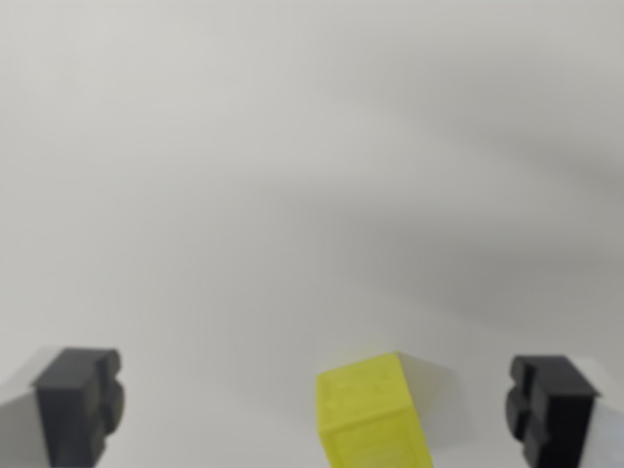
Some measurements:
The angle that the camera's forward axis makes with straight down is 16°.
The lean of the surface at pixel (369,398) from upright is 0°.
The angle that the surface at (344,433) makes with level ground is 2°.
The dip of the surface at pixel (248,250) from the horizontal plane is 0°.
